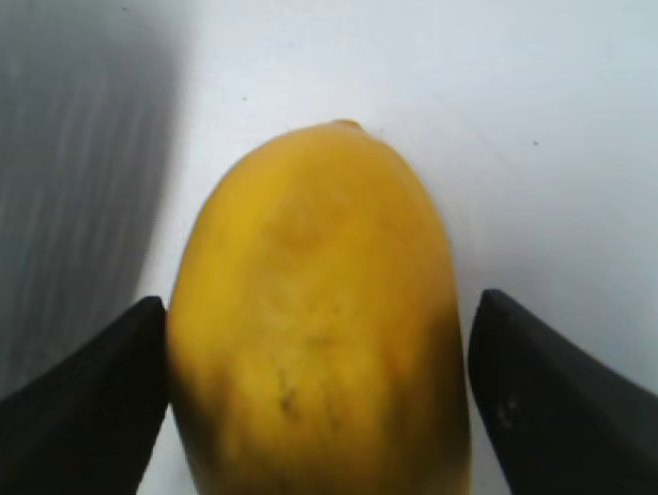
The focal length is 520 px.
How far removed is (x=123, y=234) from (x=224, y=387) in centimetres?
5.6

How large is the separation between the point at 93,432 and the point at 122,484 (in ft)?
0.058

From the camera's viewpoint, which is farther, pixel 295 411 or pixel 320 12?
pixel 320 12

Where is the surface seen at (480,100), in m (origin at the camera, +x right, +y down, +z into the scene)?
(0.034, -0.033, 0.116)

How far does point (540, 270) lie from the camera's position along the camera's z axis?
0.393 feet

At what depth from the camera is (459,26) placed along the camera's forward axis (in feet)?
0.374

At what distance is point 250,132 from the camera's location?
122 millimetres

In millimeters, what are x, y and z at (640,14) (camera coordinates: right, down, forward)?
(66, -50, 111)

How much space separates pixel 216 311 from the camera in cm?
8.9

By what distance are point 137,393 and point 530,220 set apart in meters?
0.091

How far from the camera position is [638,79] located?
0.371 feet

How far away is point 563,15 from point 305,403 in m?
0.096

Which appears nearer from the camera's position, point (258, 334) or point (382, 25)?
point (258, 334)

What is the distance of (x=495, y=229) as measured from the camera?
4.73 inches

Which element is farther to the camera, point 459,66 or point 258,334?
point 459,66

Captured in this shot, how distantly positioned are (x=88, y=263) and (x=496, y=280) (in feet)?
0.316

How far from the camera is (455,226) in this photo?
0.397ft

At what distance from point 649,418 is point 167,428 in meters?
0.111

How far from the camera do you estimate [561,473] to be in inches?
3.18

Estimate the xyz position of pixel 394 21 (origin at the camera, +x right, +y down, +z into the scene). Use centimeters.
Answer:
(1.4, -5.0, 11.5)

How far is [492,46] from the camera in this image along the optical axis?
0.114 meters
